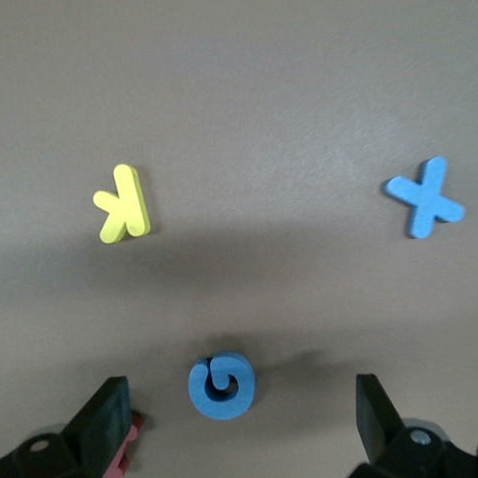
Question: What's the lateral misalignment of the round blue letter @ (220, 385) relative to the jaws?
Answer: 1.2 centimetres left

Question: What's the depth of the round blue letter @ (220, 385) in this frame?
Answer: 18.2 centimetres

Question: Report the round blue letter @ (220, 385)'s offset above or below the gripper's aim line in the gripper's frame.
Answer: 1.1 centimetres down

